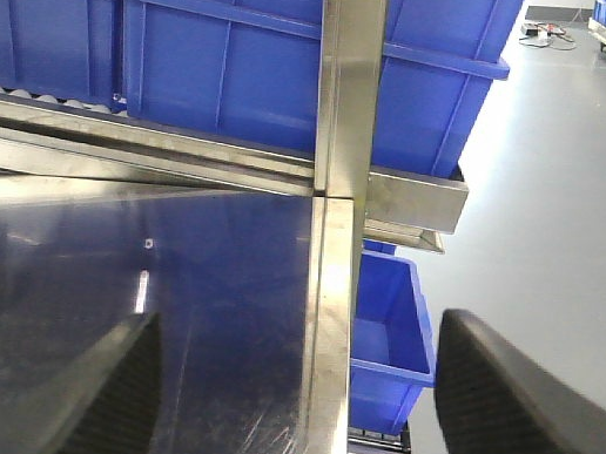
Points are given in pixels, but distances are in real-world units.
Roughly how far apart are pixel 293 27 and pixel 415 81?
16.5cm

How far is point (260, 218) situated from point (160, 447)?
12.06 inches

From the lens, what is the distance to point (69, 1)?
72.8 cm

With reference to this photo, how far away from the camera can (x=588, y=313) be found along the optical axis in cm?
185.7

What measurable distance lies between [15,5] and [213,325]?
0.521 metres

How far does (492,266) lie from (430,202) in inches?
55.33

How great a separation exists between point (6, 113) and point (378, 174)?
18.59 inches

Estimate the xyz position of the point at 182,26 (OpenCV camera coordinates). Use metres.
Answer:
(-0.145, -0.243, 0.698)

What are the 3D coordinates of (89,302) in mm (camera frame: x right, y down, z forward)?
(-189, 67, 521)

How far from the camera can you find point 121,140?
2.413 ft

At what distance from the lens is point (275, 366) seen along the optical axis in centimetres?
46.8

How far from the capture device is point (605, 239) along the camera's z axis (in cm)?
221.3

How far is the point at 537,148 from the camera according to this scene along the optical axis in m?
2.901

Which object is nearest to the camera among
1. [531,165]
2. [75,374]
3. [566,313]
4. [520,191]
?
[75,374]

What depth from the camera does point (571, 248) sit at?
2165mm

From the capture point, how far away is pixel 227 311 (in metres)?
0.521

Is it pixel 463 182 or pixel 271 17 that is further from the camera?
pixel 463 182

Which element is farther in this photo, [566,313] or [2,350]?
[566,313]

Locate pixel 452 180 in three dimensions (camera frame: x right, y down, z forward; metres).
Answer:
(0.199, -0.063, 0.778)

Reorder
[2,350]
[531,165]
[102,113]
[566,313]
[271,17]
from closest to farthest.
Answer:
[2,350] → [271,17] → [102,113] → [566,313] → [531,165]

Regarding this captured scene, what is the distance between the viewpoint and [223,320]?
0.510 meters

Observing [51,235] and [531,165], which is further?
[531,165]

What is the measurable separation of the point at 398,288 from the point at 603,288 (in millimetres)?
945
